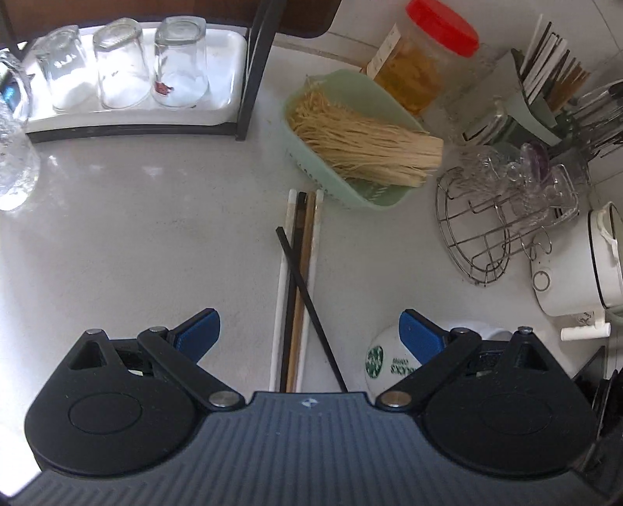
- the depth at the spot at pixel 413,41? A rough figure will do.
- ~0.24 meters
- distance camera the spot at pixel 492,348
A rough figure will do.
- ~0.08 meters
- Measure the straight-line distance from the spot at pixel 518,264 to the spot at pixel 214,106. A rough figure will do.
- ~0.49 meters
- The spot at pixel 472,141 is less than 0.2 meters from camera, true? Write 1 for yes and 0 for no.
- 0
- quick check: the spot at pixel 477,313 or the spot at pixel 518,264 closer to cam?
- the spot at pixel 477,313
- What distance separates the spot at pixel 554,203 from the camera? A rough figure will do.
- ~0.30 meters
